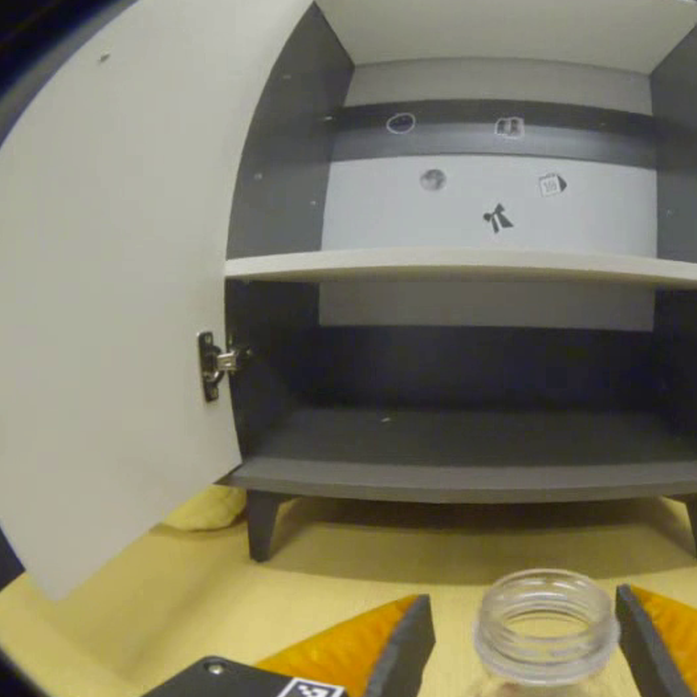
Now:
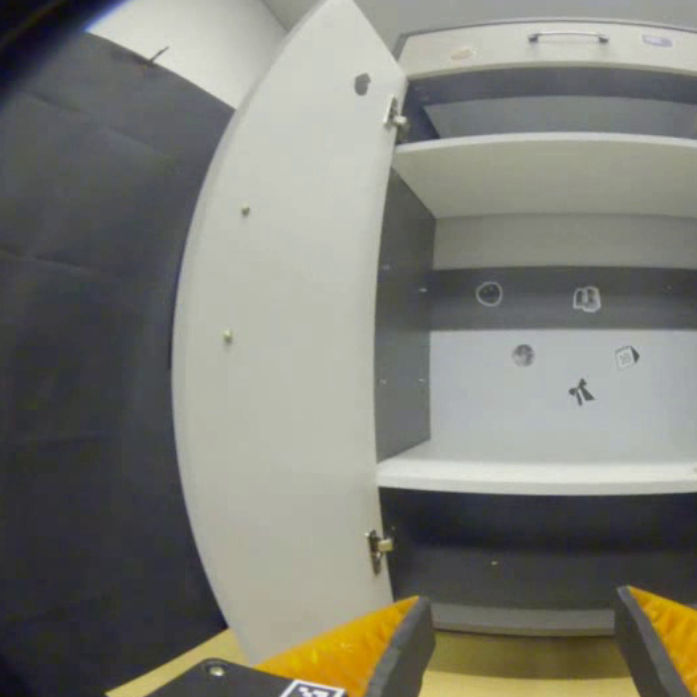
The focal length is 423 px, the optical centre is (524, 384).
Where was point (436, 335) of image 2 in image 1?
[337, 165]
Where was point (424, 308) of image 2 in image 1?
[328, 138]
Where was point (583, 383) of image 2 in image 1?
[501, 209]
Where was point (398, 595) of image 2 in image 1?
[248, 450]
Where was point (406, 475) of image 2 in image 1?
[265, 267]
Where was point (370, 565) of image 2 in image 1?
[201, 384]
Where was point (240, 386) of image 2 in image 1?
[92, 90]
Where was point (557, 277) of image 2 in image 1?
[478, 109]
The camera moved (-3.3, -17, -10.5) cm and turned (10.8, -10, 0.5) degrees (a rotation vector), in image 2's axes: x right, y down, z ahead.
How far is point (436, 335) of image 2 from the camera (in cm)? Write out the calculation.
Match in image 1: (337, 165)
Lens distortion: too large to triangulate
Depth ≈ 75.9 cm
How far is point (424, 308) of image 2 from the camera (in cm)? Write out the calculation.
Match in image 1: (328, 138)
Lens distortion: too large to triangulate
Depth ≈ 71.5 cm
